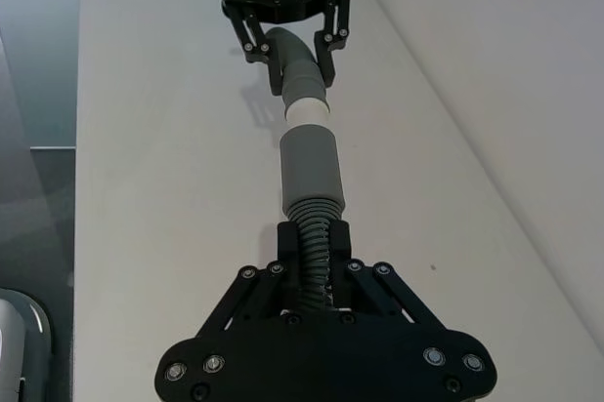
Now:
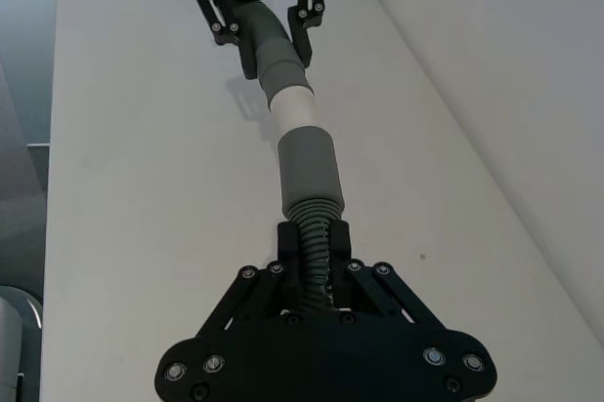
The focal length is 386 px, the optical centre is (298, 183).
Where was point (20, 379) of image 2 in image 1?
[21, 383]
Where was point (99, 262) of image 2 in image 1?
[120, 265]
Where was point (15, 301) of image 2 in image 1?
[17, 304]
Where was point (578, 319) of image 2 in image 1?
[576, 325]
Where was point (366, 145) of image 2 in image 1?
[373, 154]
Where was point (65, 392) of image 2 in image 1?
[92, 391]
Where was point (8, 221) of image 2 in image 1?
[9, 223]
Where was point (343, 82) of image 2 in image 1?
[350, 92]
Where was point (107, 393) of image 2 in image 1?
[131, 392]
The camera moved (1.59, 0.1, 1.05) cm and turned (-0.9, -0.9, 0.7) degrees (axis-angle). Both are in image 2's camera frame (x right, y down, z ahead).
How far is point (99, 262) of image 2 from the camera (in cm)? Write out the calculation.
In image 1: (120, 265)
Lens distortion: small
With the camera's turn undone = (120, 265) rotated by (0.9, 0.9, -0.7) degrees = (129, 260)
Shift in x = 129 - 99 = 30 px
Pixels from centre = 129 - 298 = -169 px
Depth = (focal length × move right - pixels from centre × move ahead) / shift = (386 × 1.59 - (-169) × 1.05) / 30 = (613.74 - (-177.45)) / 30 = 791.19 / 30 = 26.4 cm
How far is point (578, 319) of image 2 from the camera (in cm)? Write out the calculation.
In image 1: (576, 325)
Lens distortion: small
With the camera's turn undone = (576, 325) rotated by (0.9, 0.9, -0.7) degrees = (585, 316)
Shift in x = 585 - 578 = 7 px, too small to triangulate
Depth ≈ 34.9 cm
